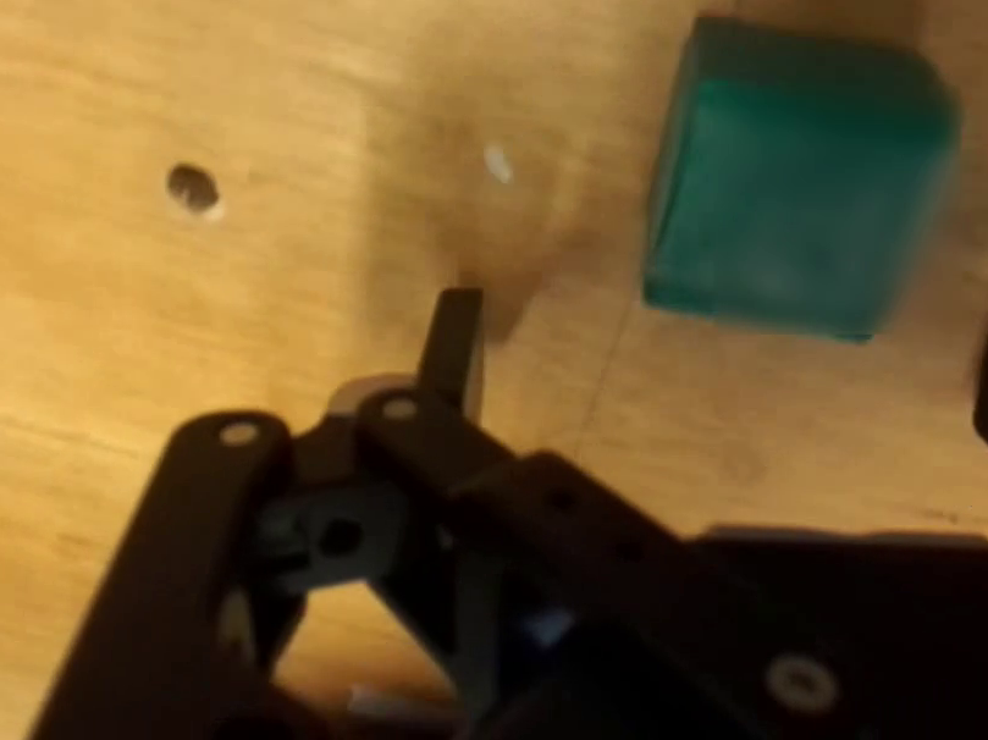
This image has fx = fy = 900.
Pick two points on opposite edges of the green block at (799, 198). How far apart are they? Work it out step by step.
Actual span ≈ 4.2 cm
Edges: (777, 329), (828, 36)
Span in pixels = √((828 − 777)² + (329 − 36)²) = 297 px
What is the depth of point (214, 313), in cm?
16.3
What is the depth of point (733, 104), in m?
0.109
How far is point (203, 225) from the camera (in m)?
0.154
